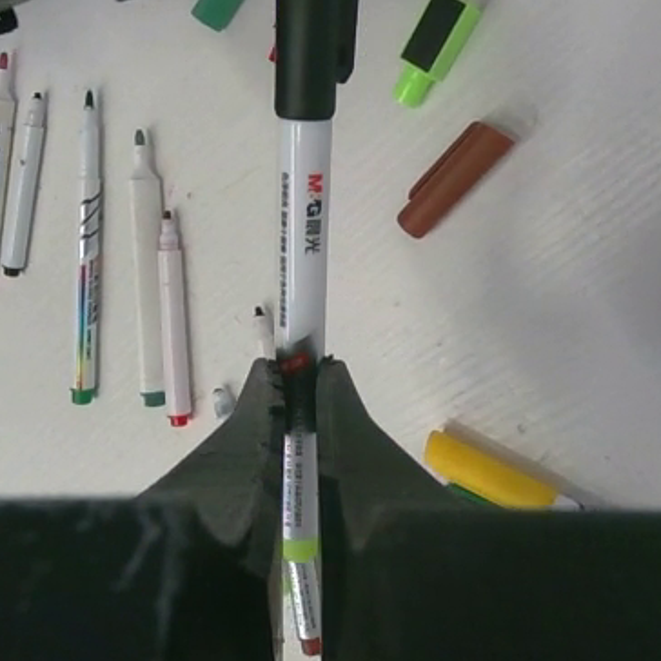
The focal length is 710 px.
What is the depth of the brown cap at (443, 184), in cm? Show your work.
Real size: about 4.1 cm
Edges: (402, 228), (497, 130)
Size in the image = sqrt((497 - 402)^2 + (228 - 130)^2) = 136 px
Distance = focal length * real size / size in the image = 710 * 4.1 / 136 = 21.4 cm
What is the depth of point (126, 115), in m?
0.289
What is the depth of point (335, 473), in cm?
8.7
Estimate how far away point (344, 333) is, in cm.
24.9
